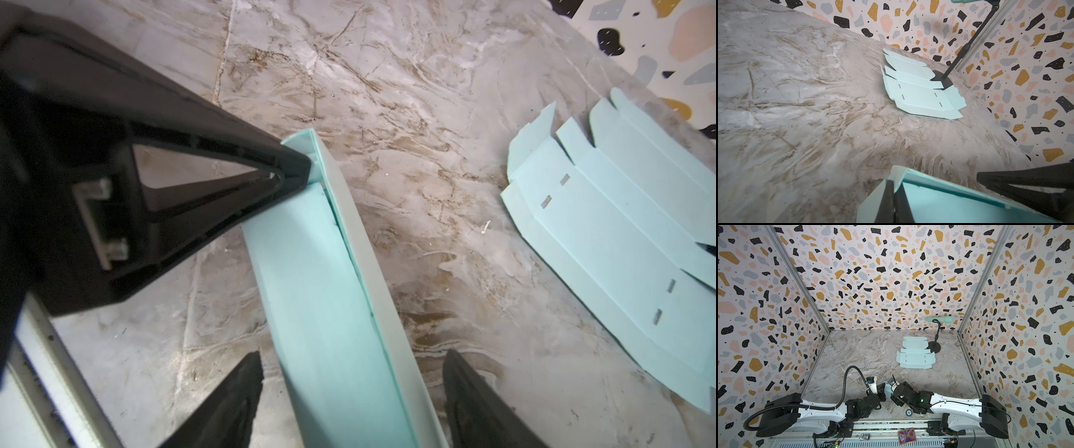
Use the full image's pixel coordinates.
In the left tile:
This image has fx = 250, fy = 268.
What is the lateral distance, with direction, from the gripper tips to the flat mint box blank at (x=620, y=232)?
0.299 m to the right, roughly.
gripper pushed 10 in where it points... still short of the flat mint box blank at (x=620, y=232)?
nope
